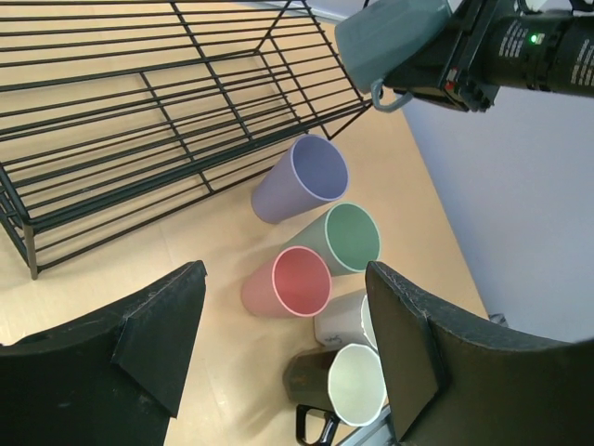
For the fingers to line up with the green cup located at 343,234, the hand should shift 65 millimetres right.
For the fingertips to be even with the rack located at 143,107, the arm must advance 332 millimetres.
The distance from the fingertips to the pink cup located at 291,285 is 311 millimetres.
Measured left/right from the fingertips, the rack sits 194 millimetres left.
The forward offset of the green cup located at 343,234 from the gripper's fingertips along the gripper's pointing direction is 213 millimetres.
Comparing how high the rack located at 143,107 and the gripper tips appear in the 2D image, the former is higher.
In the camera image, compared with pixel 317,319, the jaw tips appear higher.
